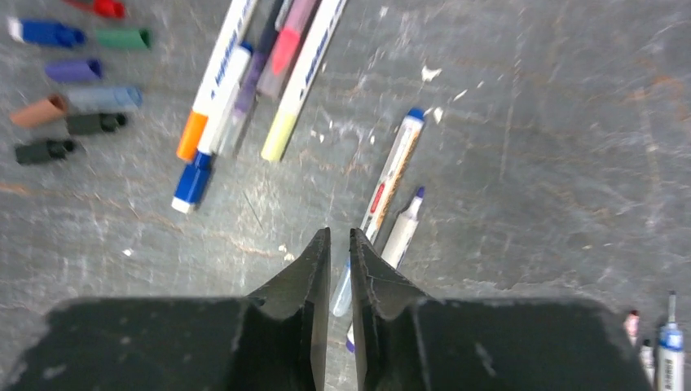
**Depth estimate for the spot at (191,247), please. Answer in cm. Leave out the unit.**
23.2

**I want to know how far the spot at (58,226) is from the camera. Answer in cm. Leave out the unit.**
23.7

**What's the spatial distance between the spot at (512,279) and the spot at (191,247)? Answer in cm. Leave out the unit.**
20.7

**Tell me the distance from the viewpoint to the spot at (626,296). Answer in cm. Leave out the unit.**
21.5

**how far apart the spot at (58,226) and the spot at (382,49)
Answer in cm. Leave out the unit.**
24.5

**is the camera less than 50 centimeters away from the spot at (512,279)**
Yes.

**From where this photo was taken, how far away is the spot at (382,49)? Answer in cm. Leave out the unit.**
21.2

